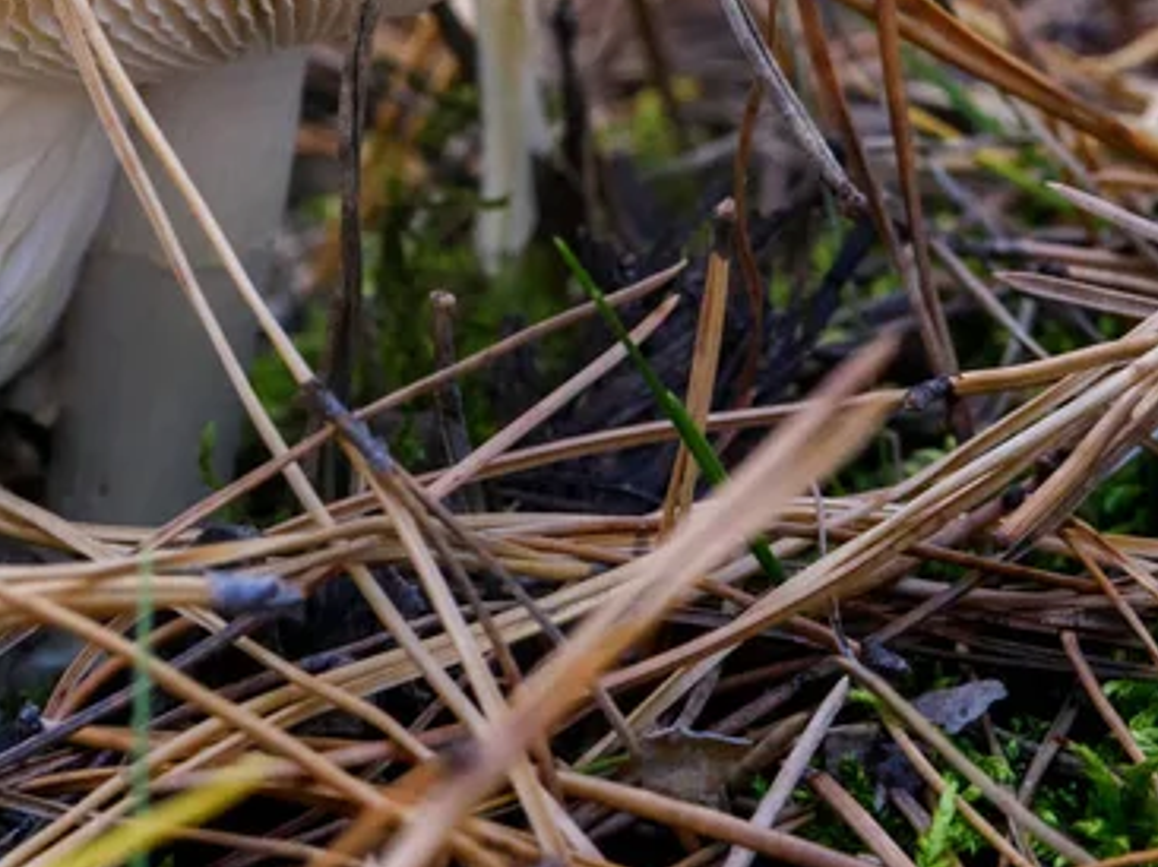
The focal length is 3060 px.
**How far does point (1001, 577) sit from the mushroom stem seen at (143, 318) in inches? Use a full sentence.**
The distance from the mushroom stem seen at (143, 318) to point (1001, 577) is 2.4 inches.

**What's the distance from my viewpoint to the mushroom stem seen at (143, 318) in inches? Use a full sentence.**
The z-distance from the camera to the mushroom stem seen at (143, 318) is 8.3 inches.

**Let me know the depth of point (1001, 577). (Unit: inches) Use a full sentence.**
Along the camera's viewing axis, point (1001, 577) is 7.5 inches out.

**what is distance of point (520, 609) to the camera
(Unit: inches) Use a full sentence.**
The range from the camera to point (520, 609) is 7.3 inches.

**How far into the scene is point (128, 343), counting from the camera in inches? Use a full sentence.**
The depth of point (128, 343) is 8.3 inches.

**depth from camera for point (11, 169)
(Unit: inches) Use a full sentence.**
Relative to the camera, point (11, 169) sits at a depth of 7.8 inches.

